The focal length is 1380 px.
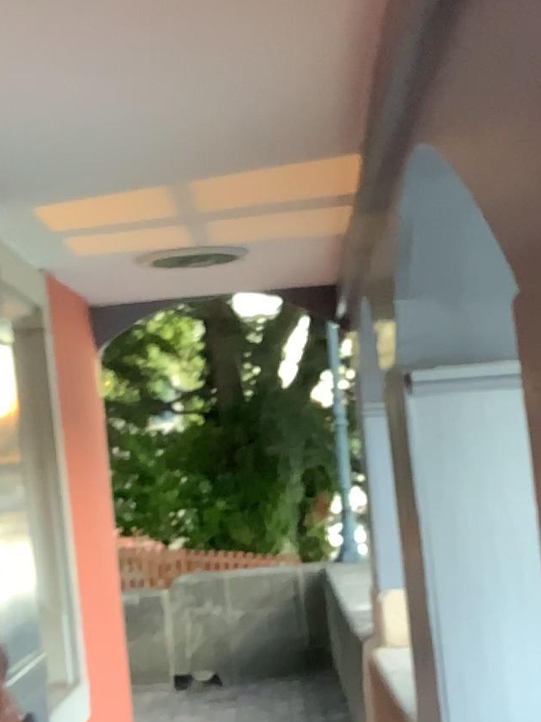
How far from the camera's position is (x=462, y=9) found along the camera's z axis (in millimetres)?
1580

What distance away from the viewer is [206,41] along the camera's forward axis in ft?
7.75

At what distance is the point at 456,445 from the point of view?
3241 millimetres

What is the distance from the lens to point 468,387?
10.5 feet

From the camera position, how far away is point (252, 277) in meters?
4.76

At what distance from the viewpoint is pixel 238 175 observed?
3468mm

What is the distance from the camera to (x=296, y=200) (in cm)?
375

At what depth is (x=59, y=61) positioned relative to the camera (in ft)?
7.83

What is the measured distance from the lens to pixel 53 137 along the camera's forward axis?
9.49 ft
